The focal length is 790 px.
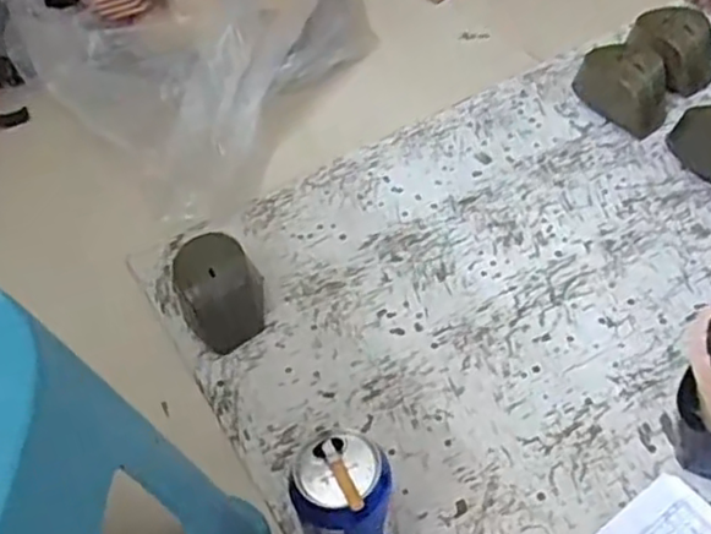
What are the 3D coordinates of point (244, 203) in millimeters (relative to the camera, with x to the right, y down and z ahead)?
(-113, -64, 812)

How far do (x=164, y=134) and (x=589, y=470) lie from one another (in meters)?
0.54

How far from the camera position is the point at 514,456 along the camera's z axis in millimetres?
603

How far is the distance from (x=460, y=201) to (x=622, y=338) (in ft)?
0.71

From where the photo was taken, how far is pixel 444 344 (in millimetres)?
679

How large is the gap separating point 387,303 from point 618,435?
228mm

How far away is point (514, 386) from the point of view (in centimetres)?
64.6

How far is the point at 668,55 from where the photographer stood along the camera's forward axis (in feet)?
2.73

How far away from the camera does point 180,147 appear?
819mm

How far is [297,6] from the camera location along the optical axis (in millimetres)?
918

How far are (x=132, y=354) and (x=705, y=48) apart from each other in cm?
67.0

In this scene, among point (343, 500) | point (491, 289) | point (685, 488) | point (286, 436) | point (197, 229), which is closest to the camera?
point (343, 500)

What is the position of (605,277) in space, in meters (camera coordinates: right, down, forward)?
(0.227, 0.009, 0.712)

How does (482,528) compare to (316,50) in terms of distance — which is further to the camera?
(316,50)

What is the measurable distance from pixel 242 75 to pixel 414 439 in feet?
1.43

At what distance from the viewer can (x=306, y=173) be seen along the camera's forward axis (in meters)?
0.84

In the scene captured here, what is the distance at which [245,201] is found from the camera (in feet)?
2.67

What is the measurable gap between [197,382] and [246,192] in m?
0.22

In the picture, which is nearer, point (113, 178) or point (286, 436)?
point (286, 436)

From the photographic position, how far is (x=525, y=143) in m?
0.84

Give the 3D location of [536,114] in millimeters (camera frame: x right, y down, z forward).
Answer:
(201, -169, 871)

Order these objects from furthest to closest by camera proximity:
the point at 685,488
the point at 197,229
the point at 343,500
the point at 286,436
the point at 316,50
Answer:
the point at 316,50
the point at 197,229
the point at 286,436
the point at 685,488
the point at 343,500
